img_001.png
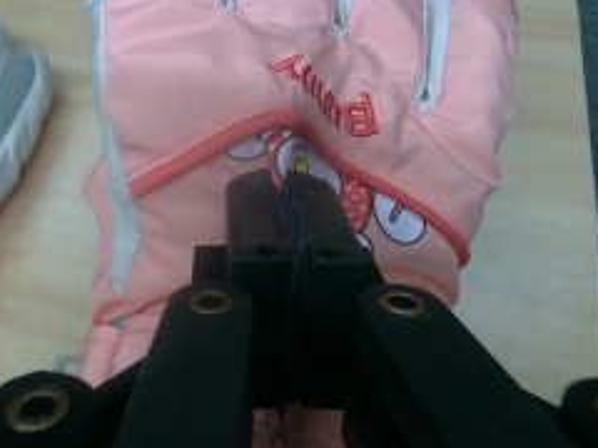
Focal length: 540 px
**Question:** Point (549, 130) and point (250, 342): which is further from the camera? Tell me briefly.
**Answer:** My answer is point (549, 130).

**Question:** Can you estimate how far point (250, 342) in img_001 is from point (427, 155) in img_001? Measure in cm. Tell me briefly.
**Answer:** roughly 7.5 centimetres

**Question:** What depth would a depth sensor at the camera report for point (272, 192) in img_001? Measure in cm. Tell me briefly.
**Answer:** It's roughly 9.9 centimetres from the lens.

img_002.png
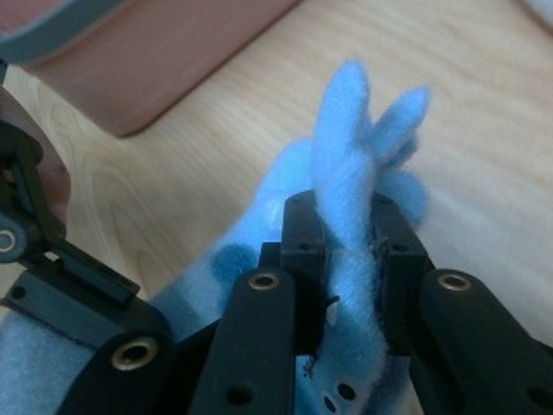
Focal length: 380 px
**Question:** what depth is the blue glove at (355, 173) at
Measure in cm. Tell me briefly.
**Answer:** Depth: 8.9 centimetres.

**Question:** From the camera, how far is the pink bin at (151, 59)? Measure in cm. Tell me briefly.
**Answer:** Somewhere near 24.7 centimetres.

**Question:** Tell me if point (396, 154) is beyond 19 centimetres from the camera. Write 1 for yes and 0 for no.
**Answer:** 0

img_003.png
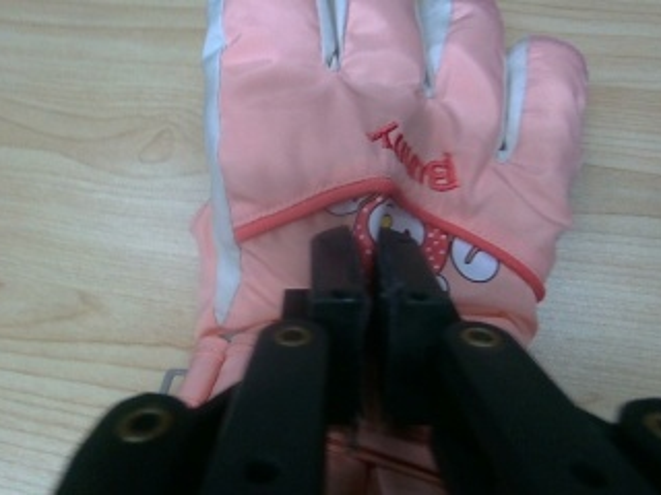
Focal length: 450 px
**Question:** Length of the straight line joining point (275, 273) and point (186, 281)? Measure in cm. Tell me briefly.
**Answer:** I get 4.7 centimetres.

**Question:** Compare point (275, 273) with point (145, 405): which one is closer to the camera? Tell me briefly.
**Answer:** Point (145, 405) is nearer.

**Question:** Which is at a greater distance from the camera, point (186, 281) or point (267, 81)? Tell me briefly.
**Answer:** I think point (186, 281).

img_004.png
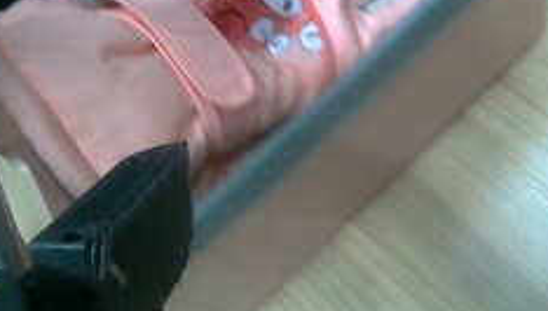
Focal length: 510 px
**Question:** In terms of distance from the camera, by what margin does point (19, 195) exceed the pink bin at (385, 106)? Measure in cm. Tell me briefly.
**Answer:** Roughly 14.7 centimetres.

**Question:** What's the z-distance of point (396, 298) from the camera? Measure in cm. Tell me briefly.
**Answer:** Roughly 21.1 centimetres from the viewpoint.

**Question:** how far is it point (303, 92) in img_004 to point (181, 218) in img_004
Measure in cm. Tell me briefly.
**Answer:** Estimated: 13.6 centimetres.

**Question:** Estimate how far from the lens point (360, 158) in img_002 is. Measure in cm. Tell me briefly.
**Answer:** That's 9.0 centimetres.

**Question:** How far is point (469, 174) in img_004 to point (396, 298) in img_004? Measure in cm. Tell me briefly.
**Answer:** Just about 6.5 centimetres.

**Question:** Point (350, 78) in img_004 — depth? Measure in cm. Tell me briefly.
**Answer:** Point (350, 78) in img_004 sits about 16.5 centimetres away.

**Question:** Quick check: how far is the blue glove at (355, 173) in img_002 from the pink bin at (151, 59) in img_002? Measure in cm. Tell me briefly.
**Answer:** Looks like 20.6 centimetres.

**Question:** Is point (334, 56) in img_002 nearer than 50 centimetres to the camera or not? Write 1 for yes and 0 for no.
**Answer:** 1

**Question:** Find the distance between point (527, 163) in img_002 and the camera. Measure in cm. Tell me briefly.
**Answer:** Depth: 15.7 centimetres.

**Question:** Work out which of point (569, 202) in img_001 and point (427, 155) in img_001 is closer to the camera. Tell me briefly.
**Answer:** Going with point (427, 155) in img_001.

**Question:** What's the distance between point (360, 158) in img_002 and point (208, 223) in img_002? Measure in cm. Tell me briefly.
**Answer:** About 13.2 centimetres apart.

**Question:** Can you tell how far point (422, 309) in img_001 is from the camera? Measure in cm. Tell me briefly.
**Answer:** 7.4 centimetres or so.

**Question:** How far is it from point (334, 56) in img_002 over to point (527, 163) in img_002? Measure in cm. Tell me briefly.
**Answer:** Estimated: 13.7 centimetres.

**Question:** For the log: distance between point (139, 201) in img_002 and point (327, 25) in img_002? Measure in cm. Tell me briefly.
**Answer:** It's about 17.6 centimetres.

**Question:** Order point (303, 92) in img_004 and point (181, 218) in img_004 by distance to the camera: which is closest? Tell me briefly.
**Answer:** point (181, 218) in img_004

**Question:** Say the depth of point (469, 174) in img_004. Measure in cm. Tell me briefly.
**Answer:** Approximately 22.3 centimetres.

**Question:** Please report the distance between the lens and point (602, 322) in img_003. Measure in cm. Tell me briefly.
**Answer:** 12.6 centimetres or so.

